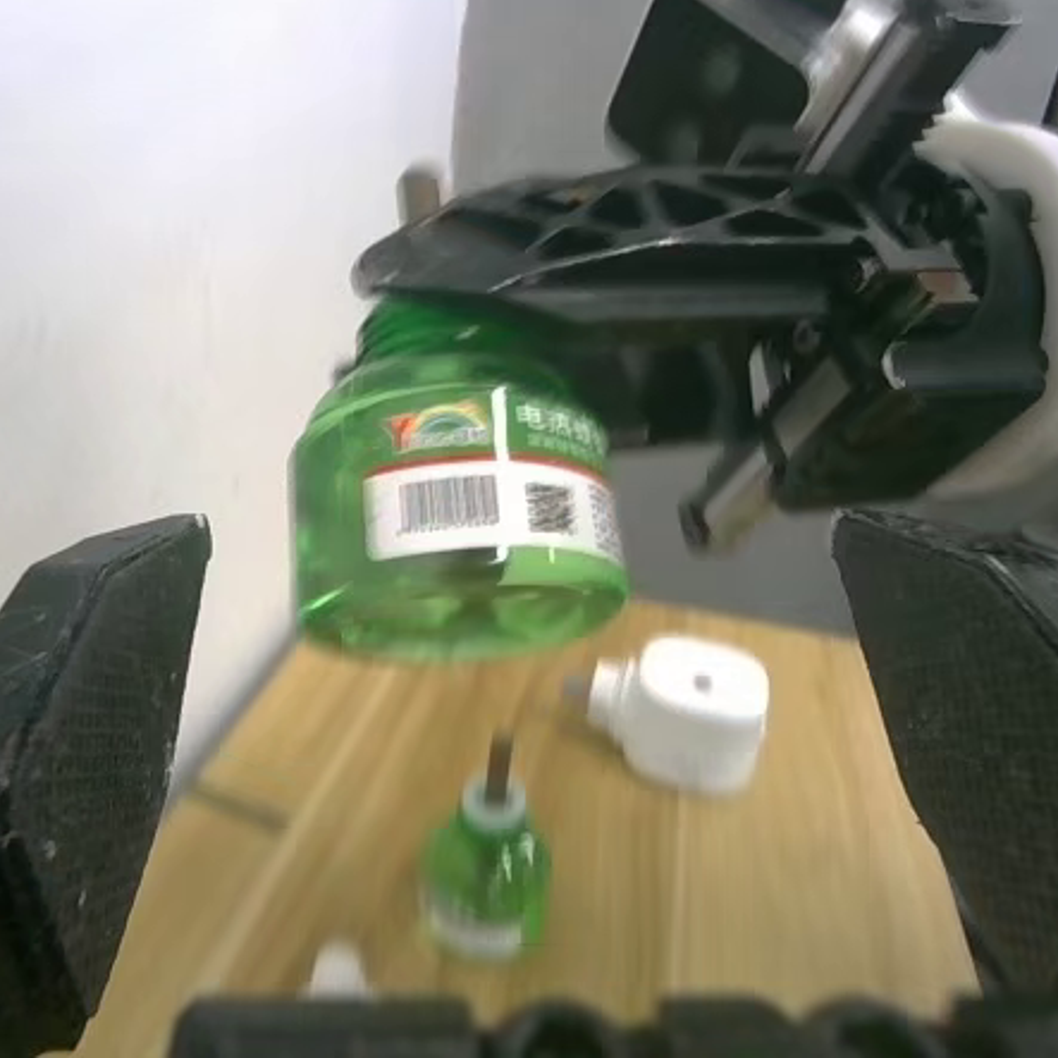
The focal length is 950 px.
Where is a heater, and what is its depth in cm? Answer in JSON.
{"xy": [681, 712], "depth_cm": 38.2}
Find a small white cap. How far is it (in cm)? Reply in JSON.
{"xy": [333, 963], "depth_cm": 28.0}
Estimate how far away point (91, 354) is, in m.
0.295
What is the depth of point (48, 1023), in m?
0.067
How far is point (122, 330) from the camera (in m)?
0.309
